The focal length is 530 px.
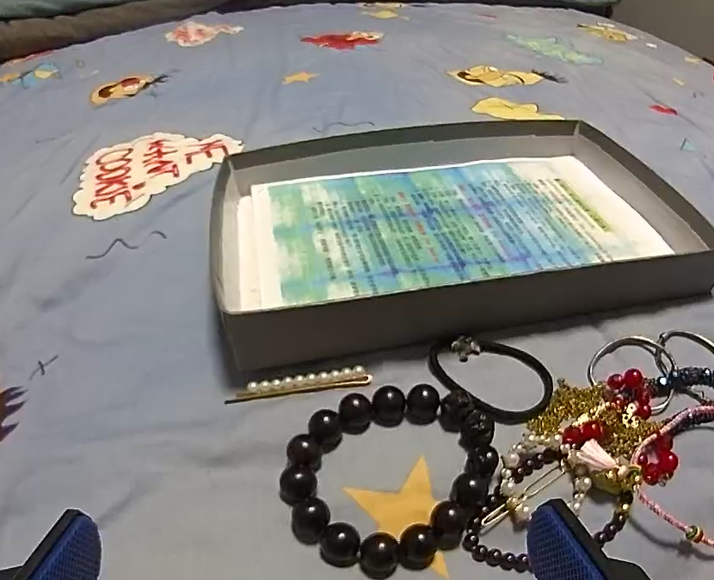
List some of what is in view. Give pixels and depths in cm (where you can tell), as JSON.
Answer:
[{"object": "pearl hairpin", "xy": [306, 385], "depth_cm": 24.2}, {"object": "pink cord bracelet", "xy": [702, 536]}, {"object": "shallow grey box", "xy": [470, 321], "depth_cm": 25.2}, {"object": "black bead bracelet", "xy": [299, 484]}]

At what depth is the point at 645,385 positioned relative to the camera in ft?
0.710

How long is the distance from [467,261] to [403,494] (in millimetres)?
159

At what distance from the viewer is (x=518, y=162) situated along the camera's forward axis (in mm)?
413

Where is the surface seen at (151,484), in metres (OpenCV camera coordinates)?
(-0.084, 0.078, 0.194)

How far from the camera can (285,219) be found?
0.357 meters

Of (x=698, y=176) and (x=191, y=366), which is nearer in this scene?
(x=191, y=366)

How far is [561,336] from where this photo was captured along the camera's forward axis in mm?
259

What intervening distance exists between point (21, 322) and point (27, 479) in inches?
5.01

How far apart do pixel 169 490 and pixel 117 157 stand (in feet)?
1.202

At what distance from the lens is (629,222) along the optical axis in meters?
0.343

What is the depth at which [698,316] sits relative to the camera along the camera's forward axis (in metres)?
0.266

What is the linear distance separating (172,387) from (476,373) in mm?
146

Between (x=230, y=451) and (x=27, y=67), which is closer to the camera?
(x=230, y=451)

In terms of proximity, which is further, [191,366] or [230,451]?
[191,366]

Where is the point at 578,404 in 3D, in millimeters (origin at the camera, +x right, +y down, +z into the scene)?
(101, 49, 222)

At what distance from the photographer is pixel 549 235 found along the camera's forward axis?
33.4 cm

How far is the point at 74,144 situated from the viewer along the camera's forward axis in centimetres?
50.1
